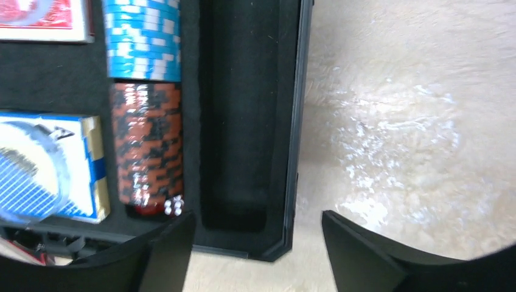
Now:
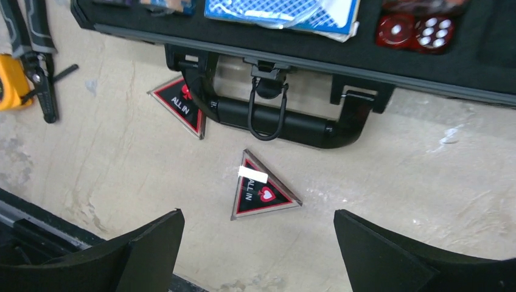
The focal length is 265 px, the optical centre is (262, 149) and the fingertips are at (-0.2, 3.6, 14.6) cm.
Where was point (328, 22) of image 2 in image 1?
[78, 212]
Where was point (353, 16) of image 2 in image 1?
[97, 207]
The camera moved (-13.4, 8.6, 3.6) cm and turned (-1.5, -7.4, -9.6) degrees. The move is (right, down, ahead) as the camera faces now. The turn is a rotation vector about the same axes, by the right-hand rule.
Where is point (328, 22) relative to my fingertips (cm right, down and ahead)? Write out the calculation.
Match in image 1: (78, 212)
Lens distortion: small
With the camera's turn undone = (78, 212) rotated by (1.5, 7.4, 9.6) degrees = (119, 174)
Shift in x = 119 - 328 = -209 px
Pixels from centre = 119 - 262 = -143 px
Depth = (focal length * move right - pixels from centre * move ahead) / shift = (265 * (-13.4) - (-143) * 3.6) / (-209) = (-3551 - (-514.8)) / (-209) = -3036.2 / (-209) = 14.5 cm
Right of the camera = (x - centre x) * depth / focal length = (328 - 262) * 14.5 / 265 = 3.6 cm
Down from the camera = (y - centre y) * depth / focal length = (22 - 149) * 14.5 / 265 = -6.9 cm
From the fingertips = (right, down, depth) - fingertips = (3.6, -6.9, 14.5) - (-0.2, 3.6, 14.6) = (3.8, -10.5, -0.1) cm
Would the fingertips close on that exact spot? no
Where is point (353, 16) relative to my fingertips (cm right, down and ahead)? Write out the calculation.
Match in image 1: (97, 207)
Lens distortion: small
With the camera's turn undone = (97, 207) rotated by (1.5, 7.4, 9.6) degrees = (136, 173)
Shift in x = 136 - 353 = -217 px
Pixels from centre = 136 - 262 = -126 px
Depth = (focal length * move right - pixels from centre * move ahead) / shift = (265 * (-13.4) - (-126) * 3.6) / (-217) = (-3551 - (-453.6)) / (-217) = -3097.4 / (-217) = 14.3 cm
Right of the camera = (x - centre x) * depth / focal length = (353 - 262) * 14.3 / 265 = 4.9 cm
Down from the camera = (y - centre y) * depth / focal length = (16 - 149) * 14.3 / 265 = -7.2 cm
From the fingertips = (right, down, depth) - fingertips = (4.9, -7.2, 14.3) - (-0.2, 3.6, 14.6) = (5.1, -10.8, -0.3) cm
Would the fingertips close on that exact spot? no
